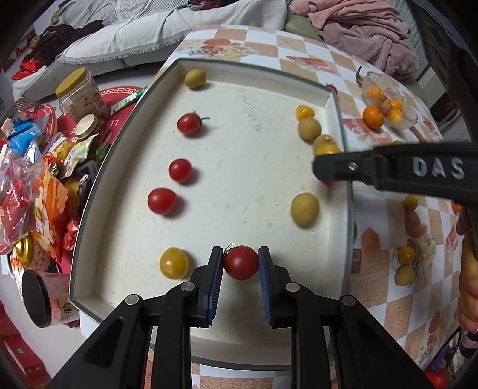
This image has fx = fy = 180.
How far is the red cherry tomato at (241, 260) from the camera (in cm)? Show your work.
Real size: about 2.2 cm
Endpoints: (241, 245), (241, 280)
Apparent size = 280 - 245 = 35 px
Depth = focal length * real size / apparent size = 180 * 2.2 / 35 = 11.3 cm
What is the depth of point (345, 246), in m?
0.12
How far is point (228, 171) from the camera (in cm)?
16.2
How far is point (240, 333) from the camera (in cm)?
12.2
